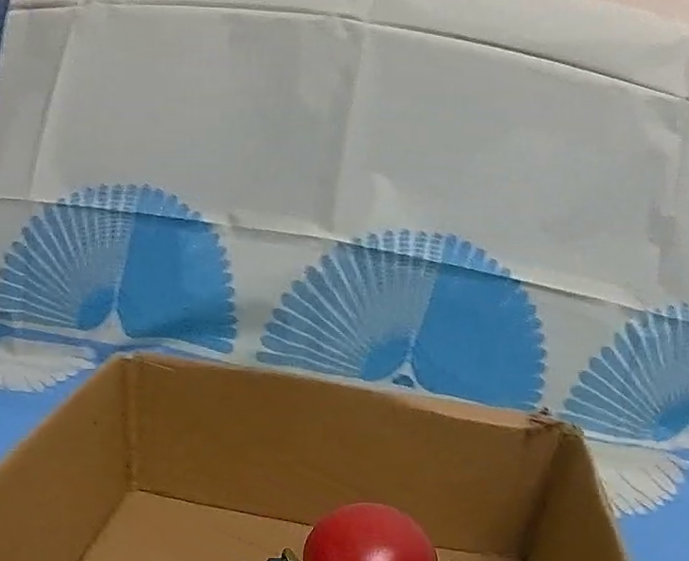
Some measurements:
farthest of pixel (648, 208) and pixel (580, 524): pixel (648, 208)
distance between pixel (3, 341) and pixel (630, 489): 65.5 cm
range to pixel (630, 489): 56.9 cm
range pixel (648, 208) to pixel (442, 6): 28.2 cm
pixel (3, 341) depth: 70.9 cm
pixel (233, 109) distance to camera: 68.0 cm
